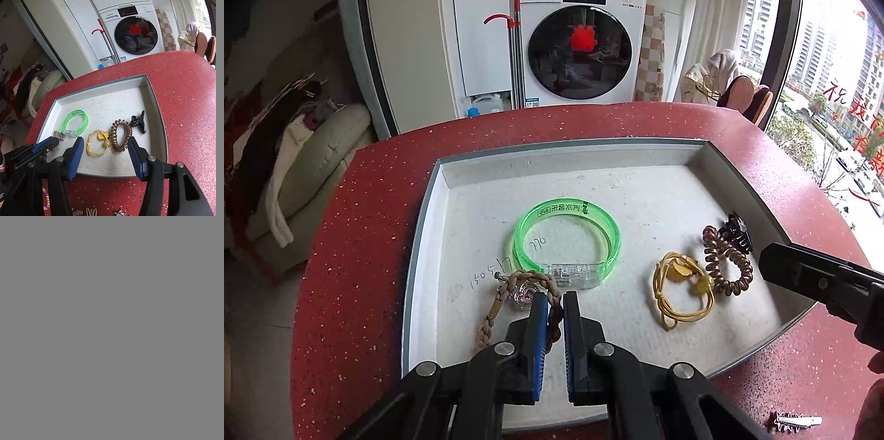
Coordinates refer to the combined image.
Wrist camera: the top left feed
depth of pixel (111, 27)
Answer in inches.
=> About 33.8 inches
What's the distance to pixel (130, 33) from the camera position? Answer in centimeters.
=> About 88.6 centimeters
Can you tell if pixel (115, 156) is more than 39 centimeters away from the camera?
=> No
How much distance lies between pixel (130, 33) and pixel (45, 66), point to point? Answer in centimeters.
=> About 109.6 centimeters
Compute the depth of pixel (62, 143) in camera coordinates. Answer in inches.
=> About 8.8 inches
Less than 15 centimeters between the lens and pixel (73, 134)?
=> No
